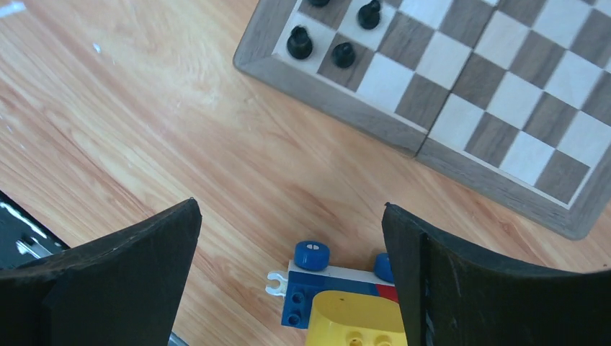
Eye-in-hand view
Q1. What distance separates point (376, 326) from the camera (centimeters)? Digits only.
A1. 17.3

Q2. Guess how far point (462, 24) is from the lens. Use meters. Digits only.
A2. 0.206

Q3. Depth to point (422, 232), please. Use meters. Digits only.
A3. 0.100

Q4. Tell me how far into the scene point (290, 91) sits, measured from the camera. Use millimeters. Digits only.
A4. 211

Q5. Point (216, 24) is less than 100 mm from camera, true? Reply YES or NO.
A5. NO

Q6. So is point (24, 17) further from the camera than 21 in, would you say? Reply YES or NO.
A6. NO

